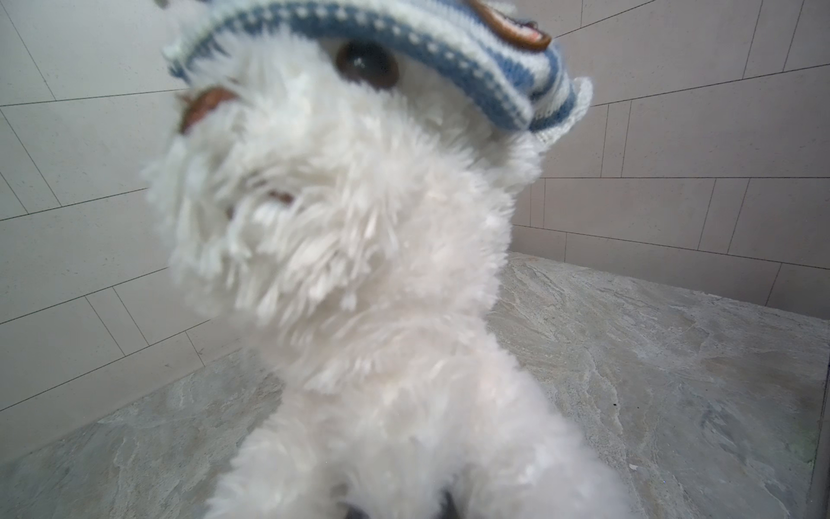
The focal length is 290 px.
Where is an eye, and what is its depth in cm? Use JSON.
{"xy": [367, 63], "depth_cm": 6.6}
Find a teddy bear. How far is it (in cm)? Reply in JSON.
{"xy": [373, 120], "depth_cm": 6.4}
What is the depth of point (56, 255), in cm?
46.2
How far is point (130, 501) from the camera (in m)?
0.366
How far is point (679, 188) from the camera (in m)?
0.528
